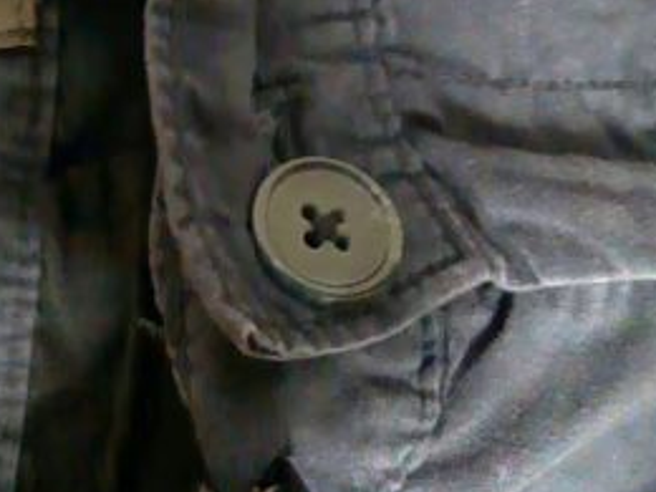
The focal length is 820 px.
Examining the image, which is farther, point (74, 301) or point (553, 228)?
point (553, 228)

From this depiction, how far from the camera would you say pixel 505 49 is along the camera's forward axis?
0.15 meters

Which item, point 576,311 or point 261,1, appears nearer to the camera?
point 261,1

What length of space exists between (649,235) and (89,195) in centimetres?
10.7

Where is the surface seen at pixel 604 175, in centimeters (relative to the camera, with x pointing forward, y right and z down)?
(16.1, 5.2, -1.4)

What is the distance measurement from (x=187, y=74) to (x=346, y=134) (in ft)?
0.10

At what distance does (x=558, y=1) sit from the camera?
0.496 ft

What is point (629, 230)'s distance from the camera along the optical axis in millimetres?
162

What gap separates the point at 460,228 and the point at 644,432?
70 millimetres

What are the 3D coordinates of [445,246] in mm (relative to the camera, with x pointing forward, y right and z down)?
(142, 19, 0)

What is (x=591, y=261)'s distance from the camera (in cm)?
15.8

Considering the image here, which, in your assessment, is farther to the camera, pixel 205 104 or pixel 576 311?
pixel 576 311

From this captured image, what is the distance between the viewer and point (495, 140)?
0.15 metres

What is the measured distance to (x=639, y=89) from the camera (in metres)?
0.16

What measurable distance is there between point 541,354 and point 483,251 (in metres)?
0.03

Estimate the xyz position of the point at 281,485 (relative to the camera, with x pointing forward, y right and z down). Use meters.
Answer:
(0.083, -0.005, 0.024)

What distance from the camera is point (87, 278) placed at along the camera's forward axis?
0.12 m

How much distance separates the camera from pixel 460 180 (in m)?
0.15

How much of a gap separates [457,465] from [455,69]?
72mm

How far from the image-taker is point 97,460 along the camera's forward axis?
0.404 ft
